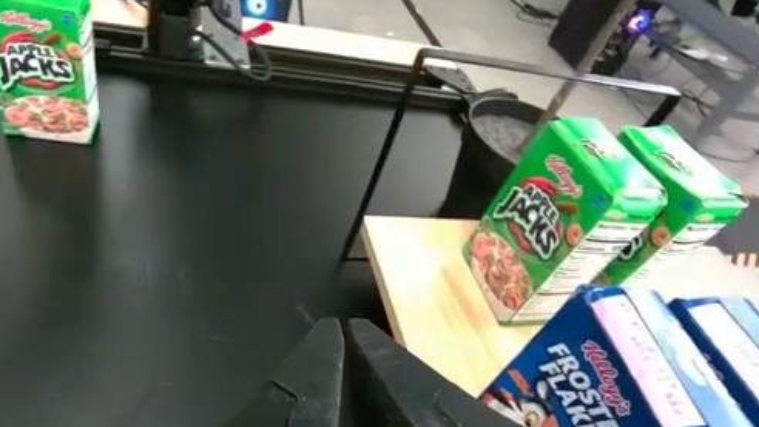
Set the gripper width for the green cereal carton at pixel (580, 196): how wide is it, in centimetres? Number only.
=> 8.0
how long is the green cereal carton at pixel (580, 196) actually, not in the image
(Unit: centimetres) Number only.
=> 12.6
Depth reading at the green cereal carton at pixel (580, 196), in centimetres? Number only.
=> 28.4
